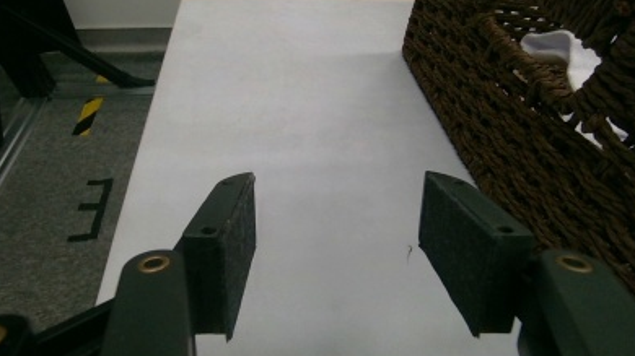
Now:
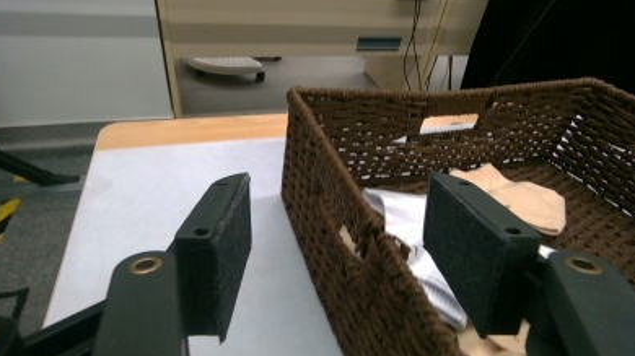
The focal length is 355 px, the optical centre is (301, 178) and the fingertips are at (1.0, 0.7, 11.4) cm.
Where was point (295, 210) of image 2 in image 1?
[428, 58]
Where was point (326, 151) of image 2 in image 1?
out of view
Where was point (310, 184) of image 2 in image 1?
[472, 2]
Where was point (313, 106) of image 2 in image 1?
out of view
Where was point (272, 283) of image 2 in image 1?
[397, 138]
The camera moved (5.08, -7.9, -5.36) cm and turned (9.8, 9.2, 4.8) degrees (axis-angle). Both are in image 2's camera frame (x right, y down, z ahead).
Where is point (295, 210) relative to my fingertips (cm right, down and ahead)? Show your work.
Match in image 1: (428, 58)
Lens distortion: small
Without the rotation = (428, 58) rotated by (-9.8, -9.2, -4.8) degrees = (356, 119)
Disparity in y = 119 − 210 = -91 px
Pixels from centre = 119 − 178 = -59 px
Depth = (focal length × move down − pixels from centre × move ahead) ÷ disparity = (355 × (-7.9) − (-59) × (-5.36)) ÷ (-91) = (-2804.5 − 316.24) ÷ (-91) = -3120.74 ÷ (-91) = 34.3 cm
Right of the camera = (x − centre x) × depth ÷ focal length = (295 − 301) × 34.3 ÷ 355 = -0.6 cm
Down from the camera = (y − centre y) × depth ÷ focal length = (210 − 178) × 34.3 ÷ 355 = 3.1 cm
Offset = (right, down, depth) − fingertips = (-0.6, 3.1, 34.3) − (1.0, 0.7, 11.4) = (-1.6, 2.4, 22.9) cm
Between the fingers? no
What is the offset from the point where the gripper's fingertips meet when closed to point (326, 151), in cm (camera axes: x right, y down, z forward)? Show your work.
Match in image 1: out of view, so can't triangulate
Estimated depth ≈ 24.8 cm
Right of the camera = (x − centre x) × depth ÷ focal length = (326 − 301) × 24.8 ÷ 355 = 1.7 cm
Down from the camera = (y − centre y) × depth ÷ focal length = (151 − 178) × 24.8 ÷ 355 = -1.9 cm
Offset = (right, down, depth) − fingertips = (1.7, -1.9, 24.8) − (1.0, 0.7, 11.4) = (0.7, -2.6, 13.4) cm
Between the fingers? no
